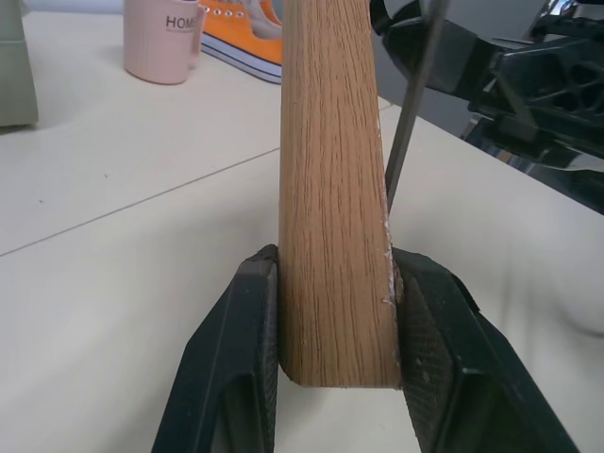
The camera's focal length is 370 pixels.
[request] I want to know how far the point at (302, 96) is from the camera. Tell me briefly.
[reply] 4.1 in.
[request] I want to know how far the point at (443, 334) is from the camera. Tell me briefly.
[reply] 2.5 in.
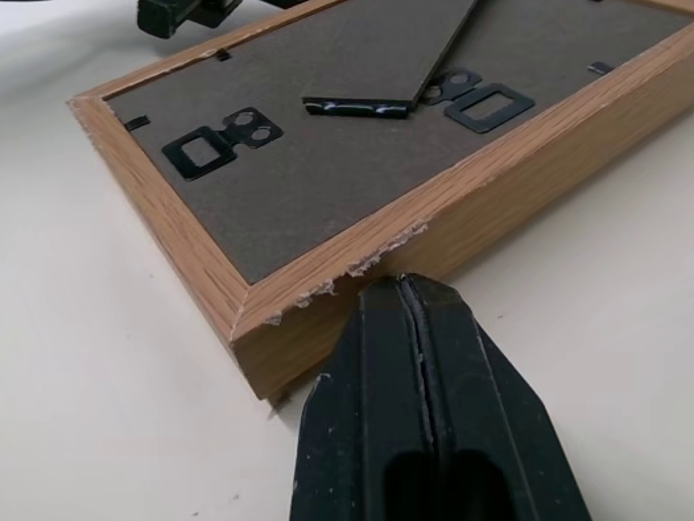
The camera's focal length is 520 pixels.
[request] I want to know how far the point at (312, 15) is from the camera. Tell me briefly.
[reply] 7.7 in.
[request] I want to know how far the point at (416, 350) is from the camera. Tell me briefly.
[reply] 2.8 in.
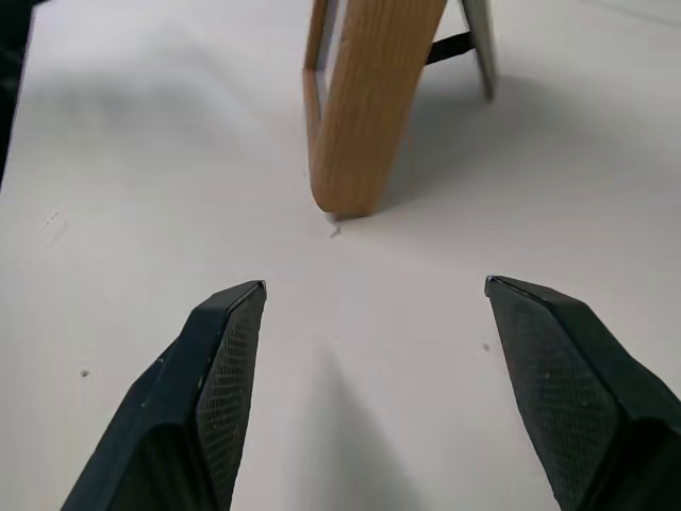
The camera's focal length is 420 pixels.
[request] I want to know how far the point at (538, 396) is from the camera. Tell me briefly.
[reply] 3.0 in.
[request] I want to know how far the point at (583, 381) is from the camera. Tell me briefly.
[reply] 2.5 in.
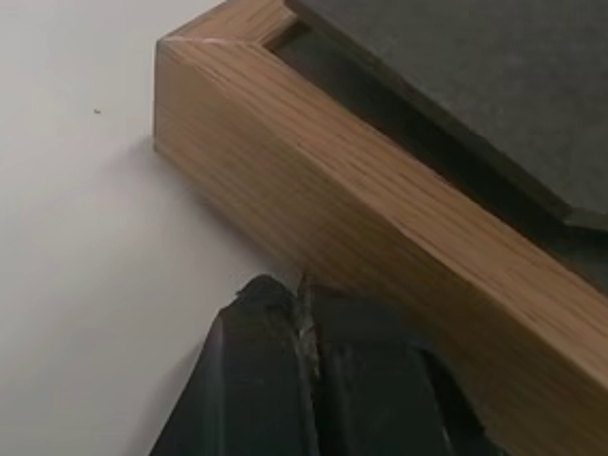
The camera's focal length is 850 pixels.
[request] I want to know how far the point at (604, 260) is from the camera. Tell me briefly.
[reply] 3.7 in.
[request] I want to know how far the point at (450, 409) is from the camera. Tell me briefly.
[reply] 2.8 in.
